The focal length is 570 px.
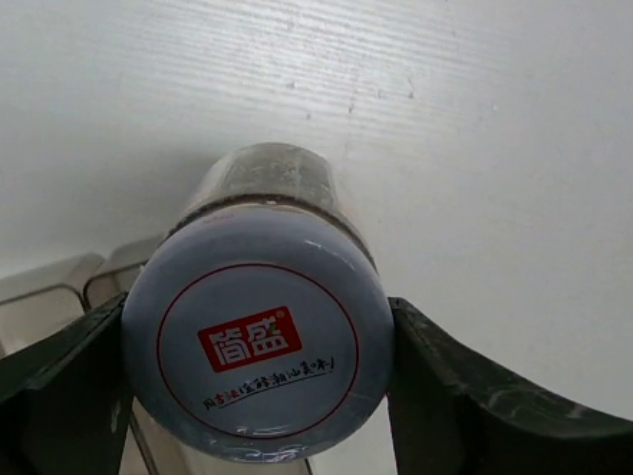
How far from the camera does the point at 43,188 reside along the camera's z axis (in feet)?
0.990

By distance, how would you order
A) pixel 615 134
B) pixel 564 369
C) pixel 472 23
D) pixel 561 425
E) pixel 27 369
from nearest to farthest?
pixel 561 425, pixel 27 369, pixel 472 23, pixel 615 134, pixel 564 369

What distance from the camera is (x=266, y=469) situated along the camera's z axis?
35.9cm

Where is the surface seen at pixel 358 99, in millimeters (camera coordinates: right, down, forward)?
(23, -77, 317)

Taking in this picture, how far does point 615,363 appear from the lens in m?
0.380

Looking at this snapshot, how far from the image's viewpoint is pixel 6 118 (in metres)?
0.291

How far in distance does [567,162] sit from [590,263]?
0.219ft

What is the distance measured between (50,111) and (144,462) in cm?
19.4

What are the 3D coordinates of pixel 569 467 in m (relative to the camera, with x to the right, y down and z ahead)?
(0.023, 0.021, 0.052)

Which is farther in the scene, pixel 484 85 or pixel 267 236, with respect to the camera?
pixel 484 85

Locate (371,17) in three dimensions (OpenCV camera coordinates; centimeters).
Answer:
(2.9, -11.9, 30.8)

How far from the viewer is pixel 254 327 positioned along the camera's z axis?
11.9 centimetres

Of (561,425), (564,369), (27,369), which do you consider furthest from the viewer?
(564,369)

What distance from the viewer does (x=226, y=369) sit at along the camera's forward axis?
4.83 inches

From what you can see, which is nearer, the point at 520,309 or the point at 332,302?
the point at 332,302

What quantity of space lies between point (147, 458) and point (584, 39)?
33.3 centimetres

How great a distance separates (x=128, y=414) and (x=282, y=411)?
3.7 cm

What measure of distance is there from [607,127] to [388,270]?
155 mm

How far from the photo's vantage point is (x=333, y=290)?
11.6 cm

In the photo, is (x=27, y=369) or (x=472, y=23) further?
(x=472, y=23)

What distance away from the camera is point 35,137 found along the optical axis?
11.62 inches

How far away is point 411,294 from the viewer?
0.348 m

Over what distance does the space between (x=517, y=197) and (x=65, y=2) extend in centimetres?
27.5
